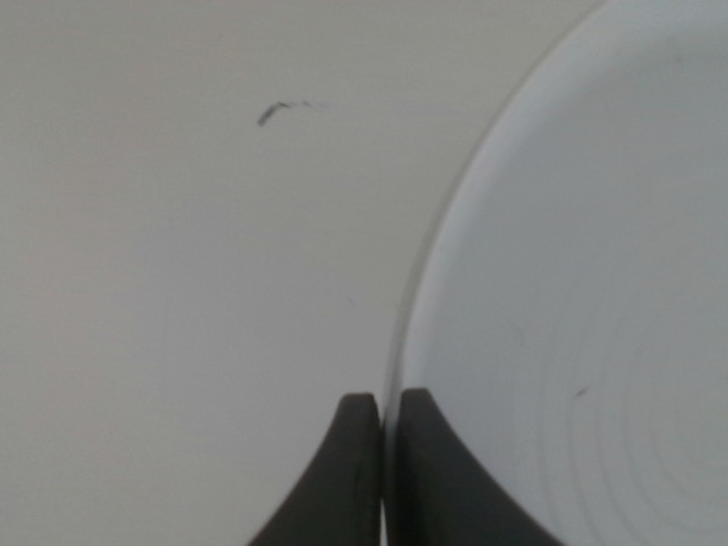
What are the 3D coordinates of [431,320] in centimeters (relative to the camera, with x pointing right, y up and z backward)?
(1.3, -0.9, -13.4)

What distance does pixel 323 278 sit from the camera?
0.208m

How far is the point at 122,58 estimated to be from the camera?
0.202m

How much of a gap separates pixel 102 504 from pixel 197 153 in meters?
0.105

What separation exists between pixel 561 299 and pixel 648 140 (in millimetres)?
35

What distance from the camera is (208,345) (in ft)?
0.668

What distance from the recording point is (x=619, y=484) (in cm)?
13.9

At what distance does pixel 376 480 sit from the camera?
0.095m

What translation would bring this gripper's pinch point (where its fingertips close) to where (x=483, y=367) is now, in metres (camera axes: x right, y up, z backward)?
(0.016, 0.011, -0.009)

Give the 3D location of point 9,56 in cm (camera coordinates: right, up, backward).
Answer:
(-10.1, 6.1, -19.8)

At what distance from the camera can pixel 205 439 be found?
203 mm

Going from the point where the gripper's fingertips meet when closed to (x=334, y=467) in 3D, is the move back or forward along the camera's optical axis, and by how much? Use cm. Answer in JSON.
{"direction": "back", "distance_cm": 2.9}

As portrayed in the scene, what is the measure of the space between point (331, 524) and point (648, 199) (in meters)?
0.091

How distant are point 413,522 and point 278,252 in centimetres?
12.9

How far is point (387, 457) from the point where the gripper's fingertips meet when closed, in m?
0.009

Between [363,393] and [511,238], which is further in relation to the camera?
[363,393]

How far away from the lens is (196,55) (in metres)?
0.205

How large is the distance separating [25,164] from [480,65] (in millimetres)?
138

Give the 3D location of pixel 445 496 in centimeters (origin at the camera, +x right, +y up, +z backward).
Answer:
(1.0, -2.7, -8.2)

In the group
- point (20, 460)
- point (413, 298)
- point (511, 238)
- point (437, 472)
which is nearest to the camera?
point (437, 472)

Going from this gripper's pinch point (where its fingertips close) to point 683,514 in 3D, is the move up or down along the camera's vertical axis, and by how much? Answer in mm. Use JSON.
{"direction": "down", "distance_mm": 22}

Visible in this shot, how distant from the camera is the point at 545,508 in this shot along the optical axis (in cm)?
13.4

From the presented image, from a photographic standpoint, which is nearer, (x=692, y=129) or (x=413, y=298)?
(x=692, y=129)

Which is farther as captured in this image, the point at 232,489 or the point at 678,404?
the point at 232,489

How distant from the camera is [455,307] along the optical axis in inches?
4.94

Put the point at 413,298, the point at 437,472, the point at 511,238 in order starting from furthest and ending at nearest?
the point at 413,298, the point at 511,238, the point at 437,472

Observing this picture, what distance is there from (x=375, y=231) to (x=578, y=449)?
97 millimetres
